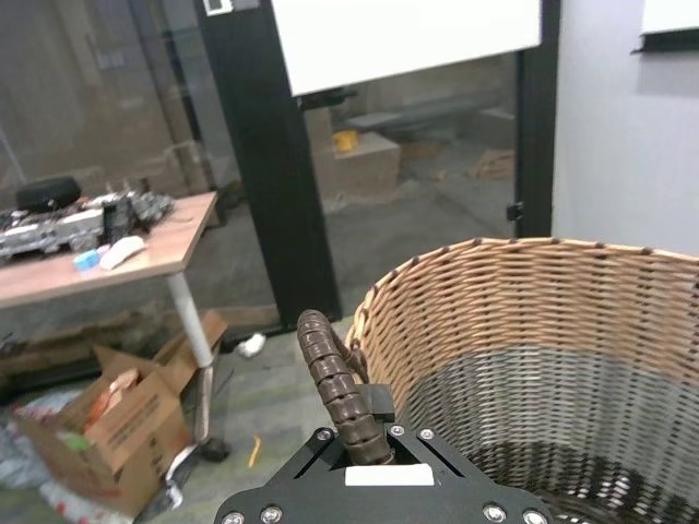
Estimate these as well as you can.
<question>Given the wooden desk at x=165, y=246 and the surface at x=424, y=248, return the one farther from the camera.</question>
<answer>The surface at x=424, y=248.</answer>
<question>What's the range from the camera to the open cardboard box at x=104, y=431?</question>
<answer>3.9 feet.</answer>
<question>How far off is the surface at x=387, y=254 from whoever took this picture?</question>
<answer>6.6 feet.</answer>
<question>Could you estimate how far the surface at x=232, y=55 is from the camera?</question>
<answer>5.0 feet.</answer>
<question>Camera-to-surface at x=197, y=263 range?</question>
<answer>6.0 feet.</answer>
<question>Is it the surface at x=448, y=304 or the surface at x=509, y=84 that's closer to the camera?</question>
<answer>The surface at x=448, y=304.</answer>
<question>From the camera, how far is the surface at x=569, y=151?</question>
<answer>5.7 feet.</answer>
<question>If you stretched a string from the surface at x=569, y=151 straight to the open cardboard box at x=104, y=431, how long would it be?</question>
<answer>6.3 feet.</answer>
